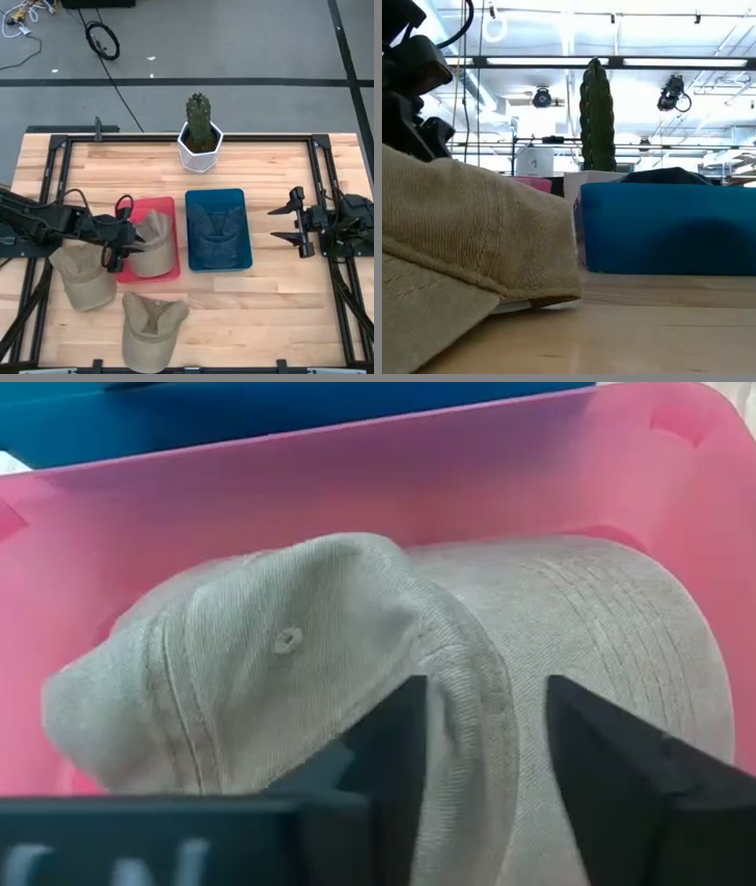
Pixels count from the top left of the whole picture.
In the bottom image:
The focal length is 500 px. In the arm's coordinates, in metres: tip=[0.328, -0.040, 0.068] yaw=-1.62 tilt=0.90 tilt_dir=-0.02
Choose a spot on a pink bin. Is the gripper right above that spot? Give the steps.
Pink bin: at (455, 475)
Going straight down, the gripper lands at: (490, 703)
Error right in the picture ≈ -0.007 m
Error up in the picture ≈ 0.100 m
Picture right, in the arm's axes = (cos(yaw), sin(yaw)) = (cos(-1.62), sin(-1.62)) = (-0.049, -0.999)
Picture up, in the arm's axes = (-sin(yaw), cos(yaw)) = (0.999, -0.049)
Move = error right × picture right + error up × picture up = -0.007 × (-0.049, -0.999) + 0.100 × (0.999, -0.049) = (0.100, 0.002) m
Goal = tip + move = (0.328, -0.040) + (0.100, 0.002) = (0.428, -0.038) m
Distance to move = √(0.100² + 0.002²) = 0.100 m
Lined up (within 0.02 m)? 0.100 ≥ 0.02, so no
